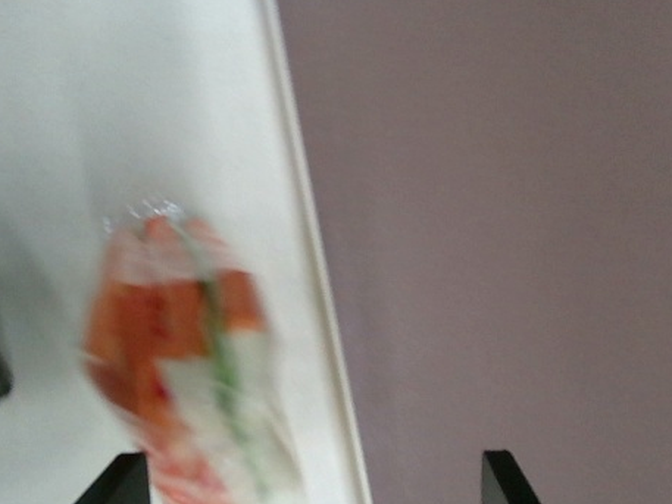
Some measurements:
Compute the depth of the sandwich @ (191, 379) in camera coordinates. Answer: Roughly 223 mm.
Give me the depth of the tray @ (56, 85). Answer: I'd estimate 244 mm.
Checking: how far is pixel (91, 456) from my camera right now? Answer: About 240 mm from the camera.
